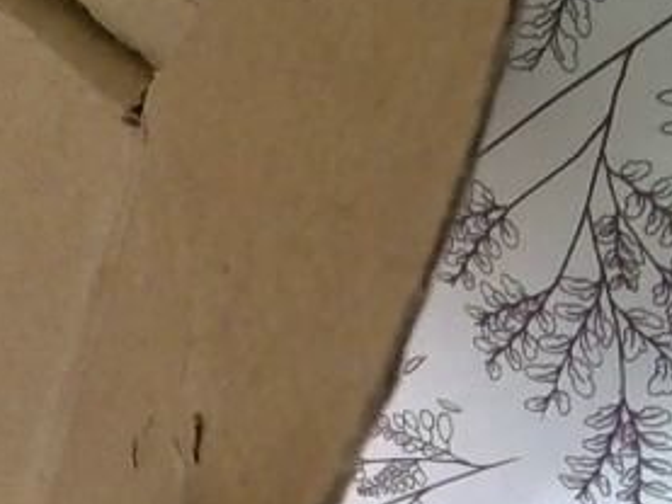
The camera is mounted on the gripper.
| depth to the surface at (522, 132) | 5.0in |
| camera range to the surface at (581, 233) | 5.0in |
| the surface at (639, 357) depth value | 5.0in |
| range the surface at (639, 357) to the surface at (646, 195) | 0.9in |
